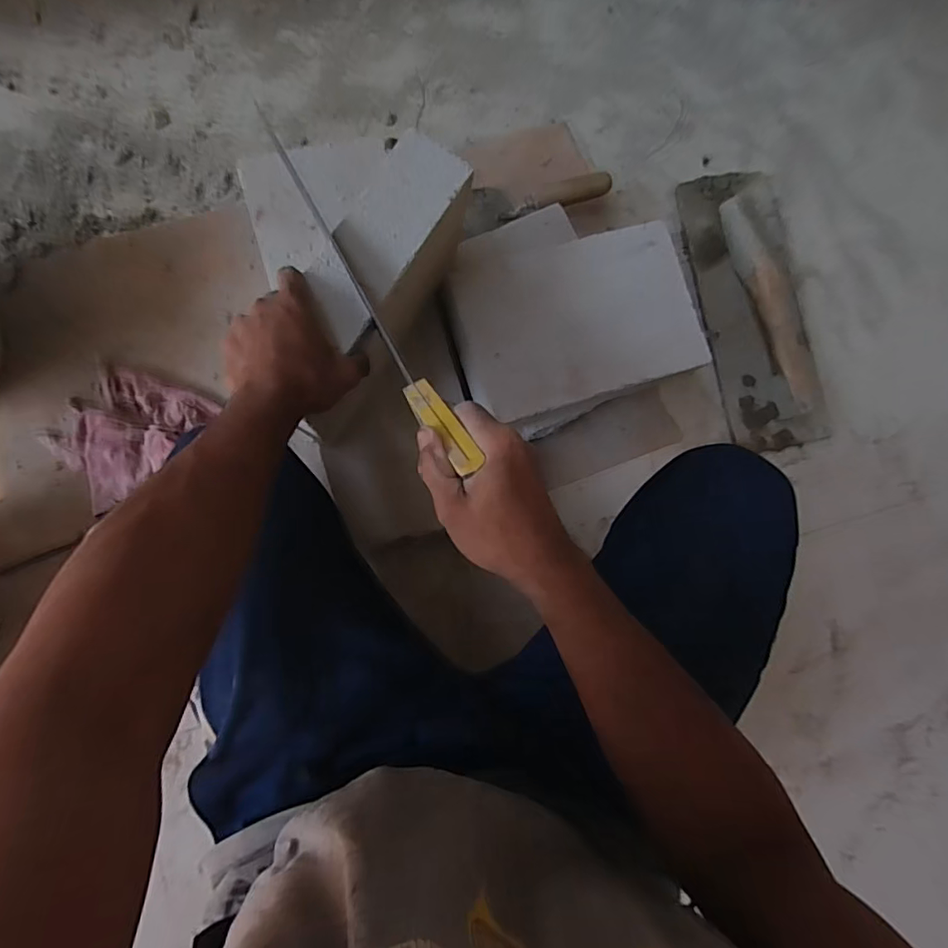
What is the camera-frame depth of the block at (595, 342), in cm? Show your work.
Edge pixels: (460, 356), (686, 280)
Actual span parallel to the image plane ≈ 31.4 cm
Apparent span = √((686 - 460)² + (356 - 280)²) = 238 px
Focal length ≈ 520 px
Distance from the camera = focal length · actual span / apparent span = 520 · 31.4 / 238 = 68.6 cm
